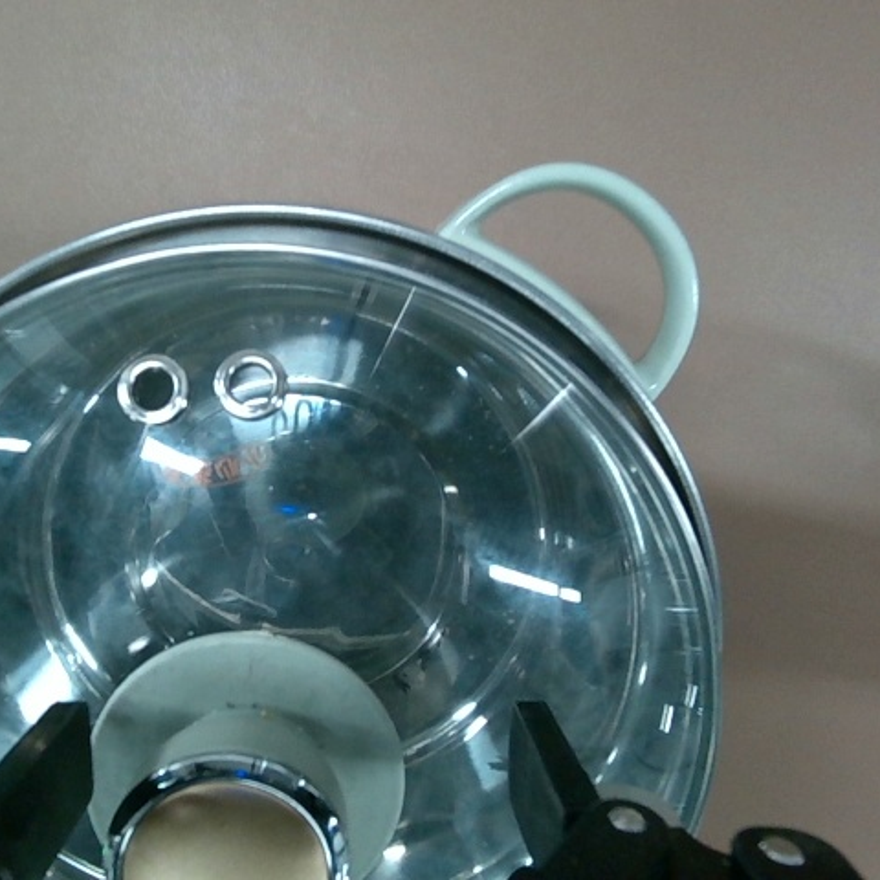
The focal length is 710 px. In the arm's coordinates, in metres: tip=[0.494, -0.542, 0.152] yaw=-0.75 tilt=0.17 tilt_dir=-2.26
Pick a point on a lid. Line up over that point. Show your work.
Lid: pixel (250, 604)
Where the gripper would land: (302, 716)
Error right in the picture ~ -0.014 m
Error up in the picture ~ 0.014 m
Picture right, in the arm's axes = (cos(yaw), sin(yaw)) = (cos(-0.75), sin(-0.75)) = (0.732, -0.682)
Picture up, in the arm's axes = (-sin(yaw), cos(yaw)) = (0.682, 0.732)
Move = error right * picture right + error up * picture up = -0.014 * (0.732, -0.682) + 0.014 * (0.682, 0.732) = (-0.001, 0.020) m
Target = tip + move = (0.494, -0.542) + (-0.001, 0.020) = (0.493, -0.522) m
Distance to move = sqrt((-0.001)**2 + 0.020**2) = 0.02002 m
Already lined up (within 0.02 m)? 0.02002 >= 0.02, so no
